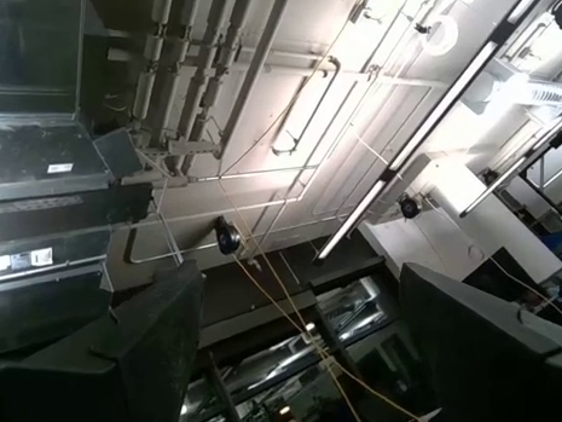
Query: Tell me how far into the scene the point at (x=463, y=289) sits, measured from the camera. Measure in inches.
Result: 3.4 in
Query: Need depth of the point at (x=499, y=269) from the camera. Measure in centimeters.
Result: 303.1 cm
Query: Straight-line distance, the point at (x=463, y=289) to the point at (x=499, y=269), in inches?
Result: 133.6 in
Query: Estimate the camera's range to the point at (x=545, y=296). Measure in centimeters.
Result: 290.3 cm
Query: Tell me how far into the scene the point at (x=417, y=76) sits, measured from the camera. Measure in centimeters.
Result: 349.9 cm
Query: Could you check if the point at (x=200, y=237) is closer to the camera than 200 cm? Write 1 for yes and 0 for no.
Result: 0
